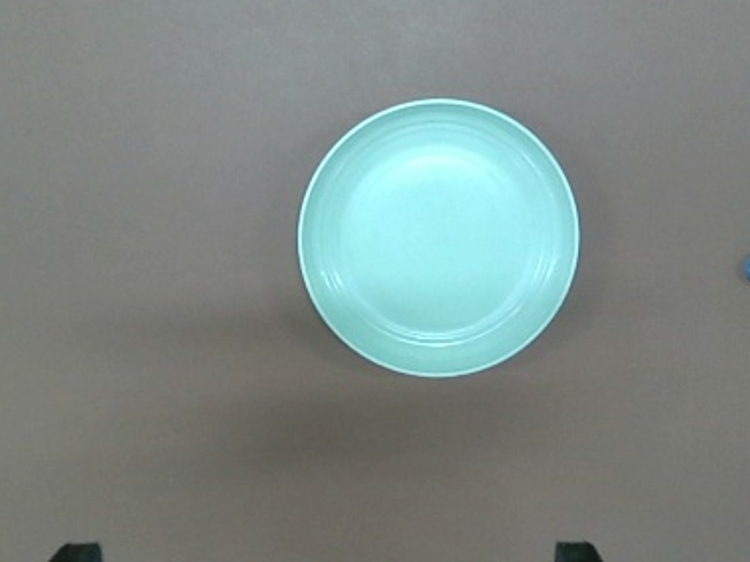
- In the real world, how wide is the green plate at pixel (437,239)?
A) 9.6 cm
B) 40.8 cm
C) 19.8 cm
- C
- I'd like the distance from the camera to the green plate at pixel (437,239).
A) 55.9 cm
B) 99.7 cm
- A
